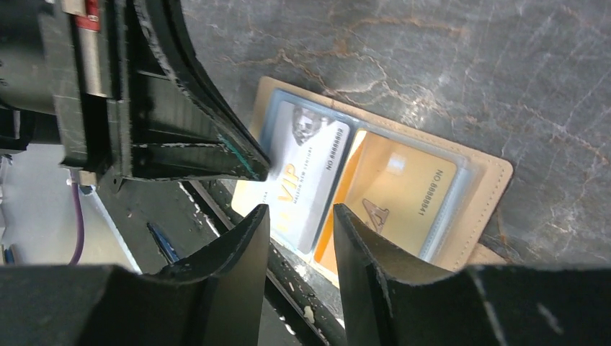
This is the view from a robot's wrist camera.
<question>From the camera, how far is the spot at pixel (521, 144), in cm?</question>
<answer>Estimated at 14.0 centimeters.</answer>
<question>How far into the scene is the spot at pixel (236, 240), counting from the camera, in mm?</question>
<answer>About 97 millimeters.</answer>
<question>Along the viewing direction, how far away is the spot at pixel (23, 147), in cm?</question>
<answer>Around 30.0 centimeters.</answer>
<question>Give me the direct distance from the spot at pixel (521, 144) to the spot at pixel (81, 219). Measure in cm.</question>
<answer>~43.7 centimeters</answer>
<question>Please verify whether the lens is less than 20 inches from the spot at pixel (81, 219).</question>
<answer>Yes</answer>
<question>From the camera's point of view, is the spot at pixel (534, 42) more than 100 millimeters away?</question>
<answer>Yes</answer>
